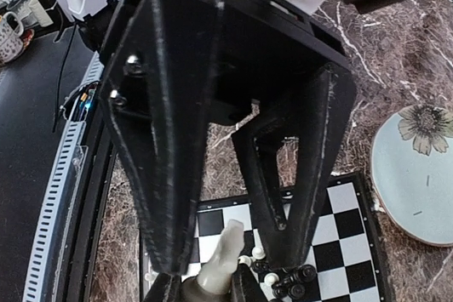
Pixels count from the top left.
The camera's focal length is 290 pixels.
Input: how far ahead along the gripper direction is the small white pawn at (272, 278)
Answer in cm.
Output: 11.5 cm
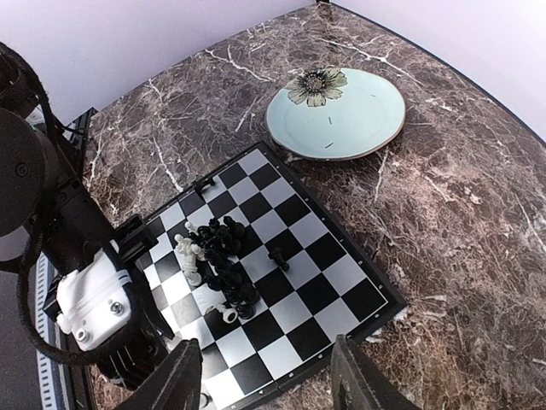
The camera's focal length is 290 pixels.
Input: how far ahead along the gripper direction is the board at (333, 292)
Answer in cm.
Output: 14.2 cm
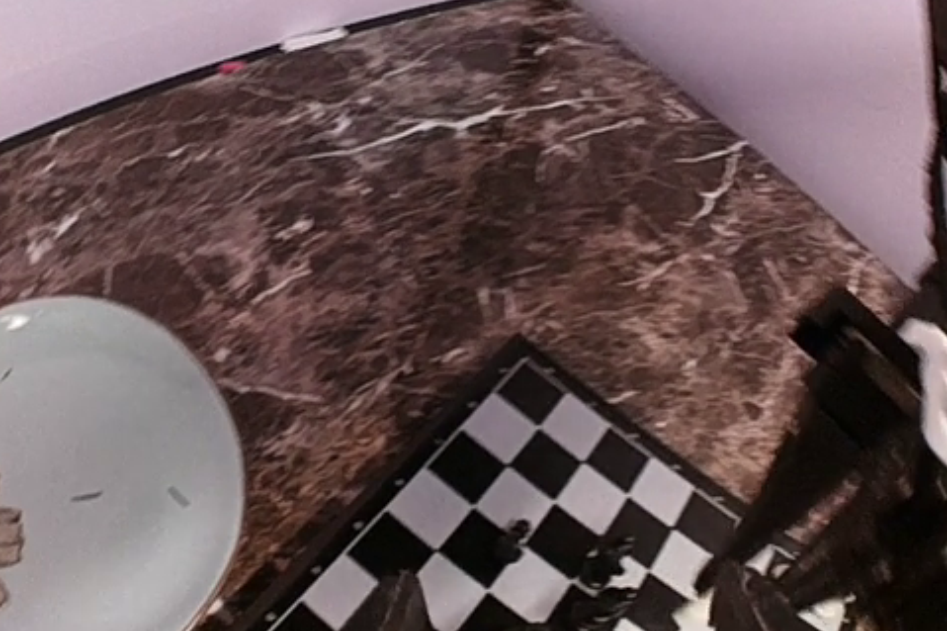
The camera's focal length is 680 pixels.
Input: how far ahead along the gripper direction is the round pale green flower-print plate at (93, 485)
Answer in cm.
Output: 12.9 cm
